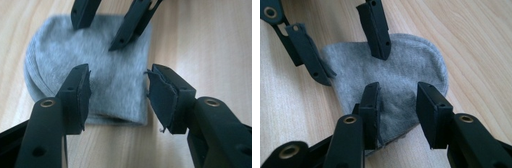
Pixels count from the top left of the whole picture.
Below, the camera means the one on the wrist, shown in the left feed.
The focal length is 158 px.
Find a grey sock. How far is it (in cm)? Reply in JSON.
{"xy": [108, 77], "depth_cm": 9.9}
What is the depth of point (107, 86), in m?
0.097
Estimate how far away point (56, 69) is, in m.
0.093
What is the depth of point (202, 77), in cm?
12.0
